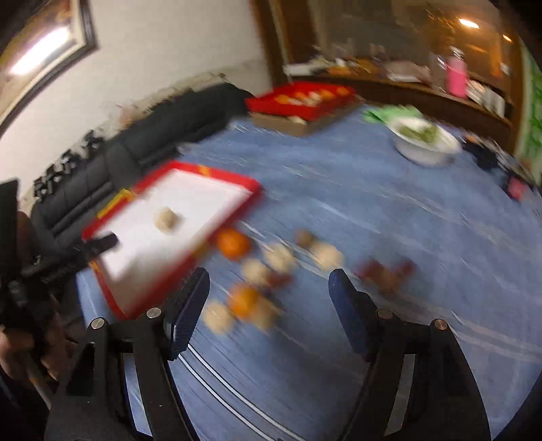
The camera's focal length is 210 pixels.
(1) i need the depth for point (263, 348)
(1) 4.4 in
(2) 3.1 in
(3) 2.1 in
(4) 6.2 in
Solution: (4) 6.2 in
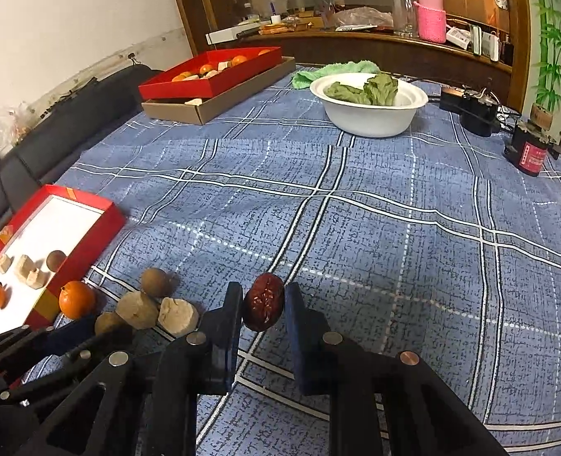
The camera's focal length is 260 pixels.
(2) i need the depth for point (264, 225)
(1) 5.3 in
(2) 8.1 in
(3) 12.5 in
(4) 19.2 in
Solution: (2) 8.1 in
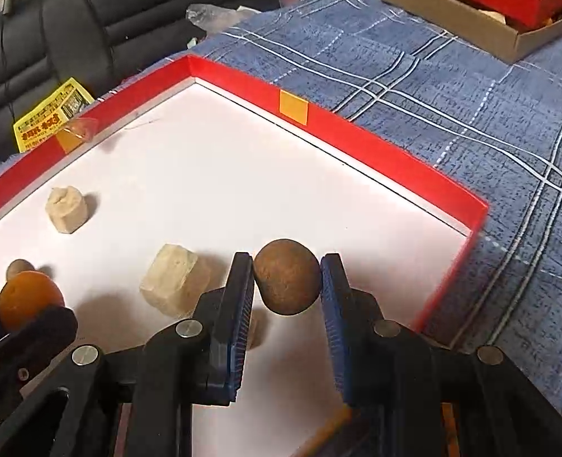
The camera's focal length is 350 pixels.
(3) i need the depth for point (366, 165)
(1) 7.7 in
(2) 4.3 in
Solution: (1) 7.7 in
